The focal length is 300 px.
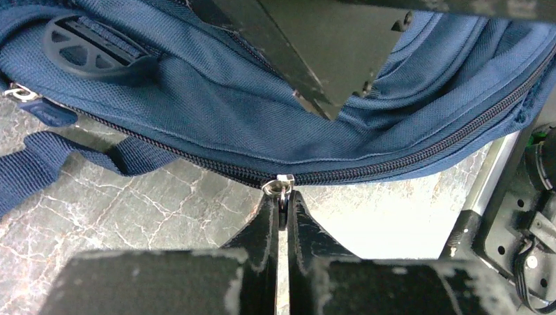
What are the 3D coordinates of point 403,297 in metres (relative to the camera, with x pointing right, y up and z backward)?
(0.013, -0.014, -0.031)

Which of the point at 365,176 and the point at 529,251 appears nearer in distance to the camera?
the point at 365,176

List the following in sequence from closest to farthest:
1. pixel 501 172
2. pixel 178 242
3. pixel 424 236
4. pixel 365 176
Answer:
1. pixel 365 176
2. pixel 178 242
3. pixel 424 236
4. pixel 501 172

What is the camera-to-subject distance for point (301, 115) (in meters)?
0.167

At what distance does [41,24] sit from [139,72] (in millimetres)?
35

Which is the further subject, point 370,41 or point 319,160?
point 319,160

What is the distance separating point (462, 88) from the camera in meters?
0.163

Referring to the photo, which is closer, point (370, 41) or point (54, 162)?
point (370, 41)

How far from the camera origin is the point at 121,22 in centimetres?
13.0

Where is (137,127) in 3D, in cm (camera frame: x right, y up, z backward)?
(-5.4, 1.2, -11.7)

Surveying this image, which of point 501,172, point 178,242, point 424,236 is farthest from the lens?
point 501,172

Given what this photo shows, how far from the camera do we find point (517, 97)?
161mm

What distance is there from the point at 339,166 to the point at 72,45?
4.63 inches

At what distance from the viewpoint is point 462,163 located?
0.731 ft

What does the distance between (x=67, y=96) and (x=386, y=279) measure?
11.7cm

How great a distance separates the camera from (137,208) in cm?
17.2

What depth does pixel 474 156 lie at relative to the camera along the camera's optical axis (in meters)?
0.227

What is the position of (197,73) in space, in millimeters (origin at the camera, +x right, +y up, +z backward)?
(-38, 39, -142)

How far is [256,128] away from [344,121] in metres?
0.057

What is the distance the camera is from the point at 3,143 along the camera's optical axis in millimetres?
165

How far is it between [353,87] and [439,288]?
0.053m

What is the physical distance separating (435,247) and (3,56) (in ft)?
0.810

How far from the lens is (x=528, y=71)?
16.3 cm
